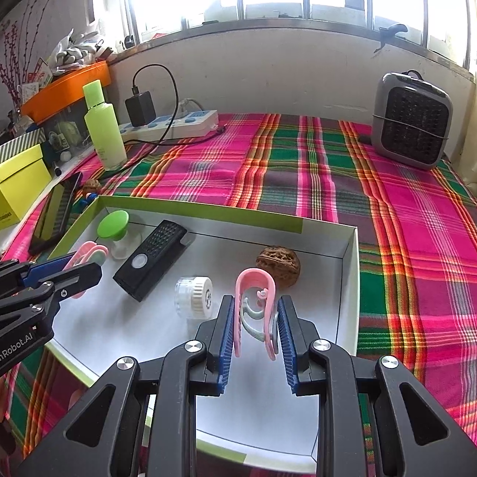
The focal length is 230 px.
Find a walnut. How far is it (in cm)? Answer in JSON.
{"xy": [281, 262], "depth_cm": 14.1}
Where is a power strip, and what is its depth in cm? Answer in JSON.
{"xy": [199, 123], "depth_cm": 32.4}
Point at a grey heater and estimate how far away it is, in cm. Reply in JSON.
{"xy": [411, 123], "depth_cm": 21.6}
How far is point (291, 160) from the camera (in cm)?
26.6
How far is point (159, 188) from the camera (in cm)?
24.6
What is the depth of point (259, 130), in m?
0.342
